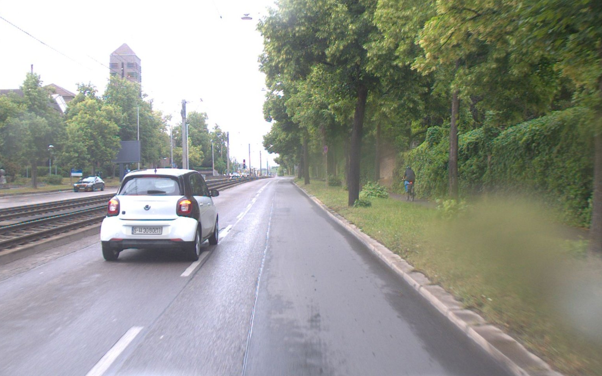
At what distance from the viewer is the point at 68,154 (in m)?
66.2

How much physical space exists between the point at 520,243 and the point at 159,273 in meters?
5.79

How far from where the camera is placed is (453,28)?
11.5 m

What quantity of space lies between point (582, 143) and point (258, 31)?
1118 cm

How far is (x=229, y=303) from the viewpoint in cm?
735

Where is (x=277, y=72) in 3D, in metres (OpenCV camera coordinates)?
(-0.89, -4.22, 24.06)

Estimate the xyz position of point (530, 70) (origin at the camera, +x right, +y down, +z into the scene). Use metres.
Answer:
(5.76, -2.82, 15.85)

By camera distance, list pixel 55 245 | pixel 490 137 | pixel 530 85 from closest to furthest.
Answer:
pixel 55 245 < pixel 530 85 < pixel 490 137

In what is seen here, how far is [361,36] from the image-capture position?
19.9 meters

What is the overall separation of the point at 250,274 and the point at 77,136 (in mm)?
63267

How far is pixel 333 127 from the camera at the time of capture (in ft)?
130

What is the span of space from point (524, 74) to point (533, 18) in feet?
27.1

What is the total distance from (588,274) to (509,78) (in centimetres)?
833

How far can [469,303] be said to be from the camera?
683 centimetres

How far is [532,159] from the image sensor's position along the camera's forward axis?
61.4 ft

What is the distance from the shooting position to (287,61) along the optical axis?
20.5 meters

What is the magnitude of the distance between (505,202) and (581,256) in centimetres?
1278

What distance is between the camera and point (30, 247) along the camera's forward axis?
11604 millimetres

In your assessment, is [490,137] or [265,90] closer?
[490,137]

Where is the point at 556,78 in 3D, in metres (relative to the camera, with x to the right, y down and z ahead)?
(5.98, -2.43, 14.74)

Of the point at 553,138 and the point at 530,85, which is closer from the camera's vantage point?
the point at 530,85

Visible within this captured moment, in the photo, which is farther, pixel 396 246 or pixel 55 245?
pixel 55 245

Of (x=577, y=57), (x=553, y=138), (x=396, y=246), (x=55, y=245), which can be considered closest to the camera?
(x=577, y=57)
